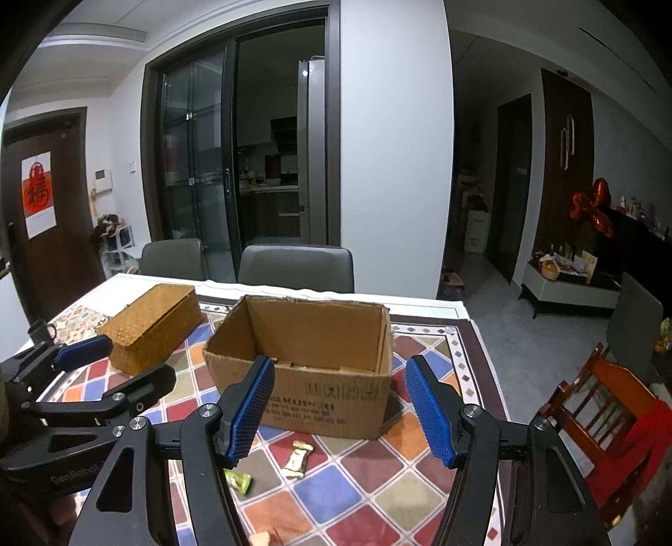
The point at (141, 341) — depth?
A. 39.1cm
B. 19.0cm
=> A.
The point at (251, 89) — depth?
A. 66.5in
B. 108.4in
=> B.
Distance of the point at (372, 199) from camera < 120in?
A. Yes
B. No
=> A.
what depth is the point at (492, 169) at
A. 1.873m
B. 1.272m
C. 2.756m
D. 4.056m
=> C.
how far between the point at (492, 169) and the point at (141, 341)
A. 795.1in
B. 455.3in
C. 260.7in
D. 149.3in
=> D.
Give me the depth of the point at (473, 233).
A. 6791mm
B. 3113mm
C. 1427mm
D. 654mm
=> B.
